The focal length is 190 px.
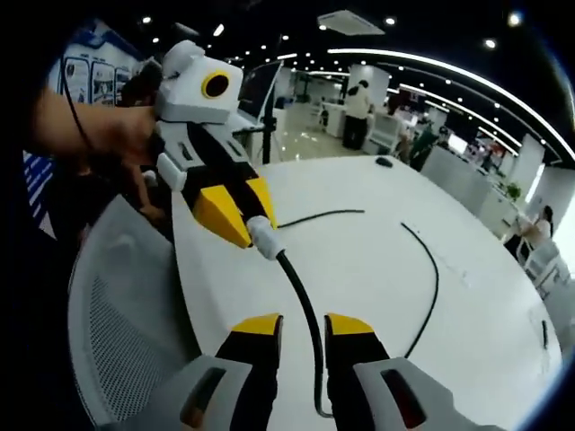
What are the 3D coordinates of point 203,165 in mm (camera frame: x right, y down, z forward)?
(-70, -44, 127)

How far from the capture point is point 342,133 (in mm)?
3772

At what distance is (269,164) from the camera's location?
2.211 feet

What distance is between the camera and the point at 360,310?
11.54 inches

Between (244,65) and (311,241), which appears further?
(244,65)

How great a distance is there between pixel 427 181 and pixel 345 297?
92.9 cm

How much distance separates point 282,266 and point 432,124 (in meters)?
6.289

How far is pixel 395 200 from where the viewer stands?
2.009 ft

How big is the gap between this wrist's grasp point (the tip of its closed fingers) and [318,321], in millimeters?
177

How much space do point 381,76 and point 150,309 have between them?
6.815m

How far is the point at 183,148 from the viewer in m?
0.122

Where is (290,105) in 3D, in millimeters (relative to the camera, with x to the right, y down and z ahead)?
(-162, -3606, 5013)

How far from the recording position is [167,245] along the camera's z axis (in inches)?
12.98

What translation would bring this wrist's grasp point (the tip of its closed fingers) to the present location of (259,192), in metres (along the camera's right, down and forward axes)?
(-0.034, -0.087, 0.027)

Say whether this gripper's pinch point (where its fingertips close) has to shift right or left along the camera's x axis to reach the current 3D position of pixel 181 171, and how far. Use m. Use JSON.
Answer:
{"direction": "left", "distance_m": 0.084}

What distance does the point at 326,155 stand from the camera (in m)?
3.038

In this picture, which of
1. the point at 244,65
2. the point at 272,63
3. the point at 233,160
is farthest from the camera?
the point at 244,65

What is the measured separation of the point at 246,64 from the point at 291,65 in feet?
4.850

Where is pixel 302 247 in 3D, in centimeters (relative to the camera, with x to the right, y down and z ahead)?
(1.3, 5.0, 39.1)

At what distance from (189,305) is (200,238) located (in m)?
0.156

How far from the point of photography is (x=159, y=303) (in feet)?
0.754

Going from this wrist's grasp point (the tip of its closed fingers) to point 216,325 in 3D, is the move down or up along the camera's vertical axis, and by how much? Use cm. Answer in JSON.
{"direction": "down", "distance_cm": 9.3}

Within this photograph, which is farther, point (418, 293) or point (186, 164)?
point (418, 293)

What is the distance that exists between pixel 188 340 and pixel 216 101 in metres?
0.320

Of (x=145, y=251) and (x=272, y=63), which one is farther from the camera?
(x=272, y=63)

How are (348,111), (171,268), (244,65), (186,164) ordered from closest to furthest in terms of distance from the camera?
(186,164) < (171,268) < (348,111) < (244,65)

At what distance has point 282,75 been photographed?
14.628 ft
